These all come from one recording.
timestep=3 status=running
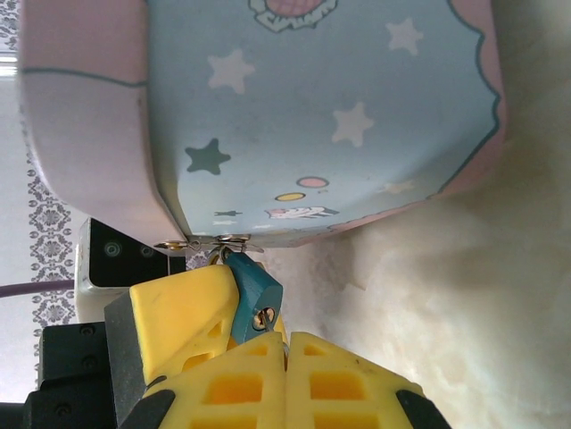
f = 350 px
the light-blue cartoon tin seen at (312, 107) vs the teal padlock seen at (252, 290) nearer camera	The light-blue cartoon tin.
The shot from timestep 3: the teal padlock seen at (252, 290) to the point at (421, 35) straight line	82 millimeters.
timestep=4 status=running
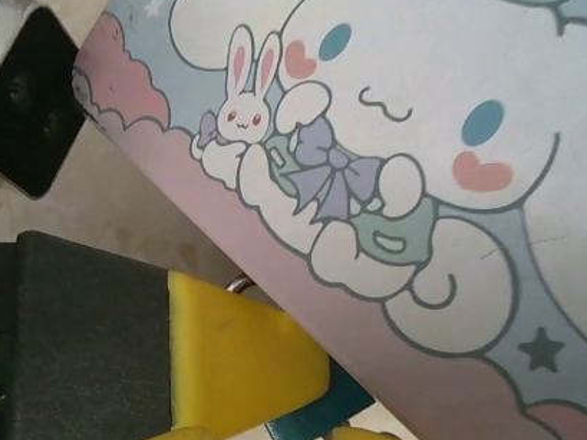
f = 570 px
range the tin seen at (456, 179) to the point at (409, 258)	14 millimeters.
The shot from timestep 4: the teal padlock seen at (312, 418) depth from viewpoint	123 millimeters.
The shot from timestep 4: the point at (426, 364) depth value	88 millimeters.
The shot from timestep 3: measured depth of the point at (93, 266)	173 millimeters.
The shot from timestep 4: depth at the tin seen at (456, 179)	90 millimeters.
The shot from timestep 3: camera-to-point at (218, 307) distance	110 millimeters.
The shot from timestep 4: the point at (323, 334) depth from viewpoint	97 millimeters.
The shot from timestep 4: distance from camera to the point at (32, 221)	264 millimeters.
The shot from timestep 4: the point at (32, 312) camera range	108 millimeters.
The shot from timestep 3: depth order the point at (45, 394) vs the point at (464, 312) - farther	The point at (45, 394).
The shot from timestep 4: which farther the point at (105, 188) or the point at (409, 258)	The point at (105, 188).
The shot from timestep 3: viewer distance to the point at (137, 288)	120 millimeters.
